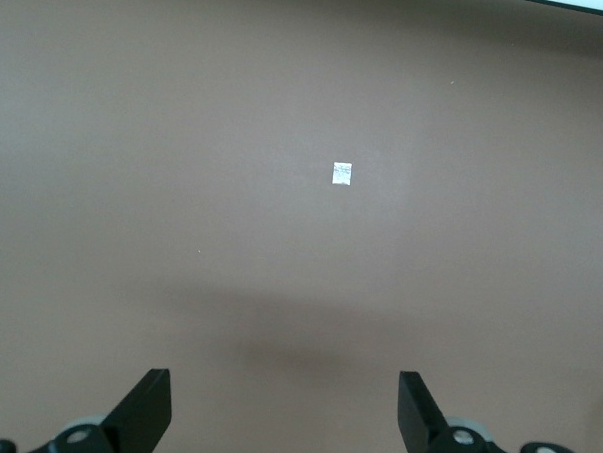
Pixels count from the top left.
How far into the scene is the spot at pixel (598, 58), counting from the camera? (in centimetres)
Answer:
Approximately 51.8 cm
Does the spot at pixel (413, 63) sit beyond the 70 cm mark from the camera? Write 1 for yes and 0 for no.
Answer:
0
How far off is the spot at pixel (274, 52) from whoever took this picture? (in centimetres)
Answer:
Approximately 53.4 cm
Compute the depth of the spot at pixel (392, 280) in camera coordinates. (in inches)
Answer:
Approximately 20.9 in
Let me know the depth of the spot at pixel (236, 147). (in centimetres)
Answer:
Approximately 53.8 cm
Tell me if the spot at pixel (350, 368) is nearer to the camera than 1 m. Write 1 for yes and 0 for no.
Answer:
1
